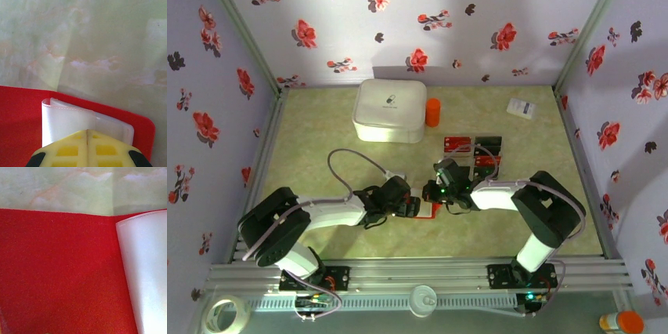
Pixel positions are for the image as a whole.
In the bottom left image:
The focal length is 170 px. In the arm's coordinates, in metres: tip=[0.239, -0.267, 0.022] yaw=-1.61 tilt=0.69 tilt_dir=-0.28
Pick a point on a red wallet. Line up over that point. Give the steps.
Red wallet: at (58, 274)
Spot straight below the gripper: (88, 299)
Offset right in the image ≈ -0.019 m
Offset up in the image ≈ 0.014 m
Image right, in the arm's axes = (cos(yaw), sin(yaw)) = (cos(-1.61), sin(-1.61)) = (-0.039, -0.999)
Image up, in the arm's axes = (-sin(yaw), cos(yaw)) = (0.999, -0.039)
Move = offset right · image right + offset up · image up = -0.019 · (-0.039, -0.999) + 0.014 · (0.999, -0.039) = (0.015, 0.018) m
Goal = tip + move = (0.239, -0.267) + (0.015, 0.018) = (0.254, -0.249) m
Length of the move = √(0.015² + 0.018²) = 0.023 m
Already lined up (within 0.02 m)? 0.023 ≥ 0.02, so no
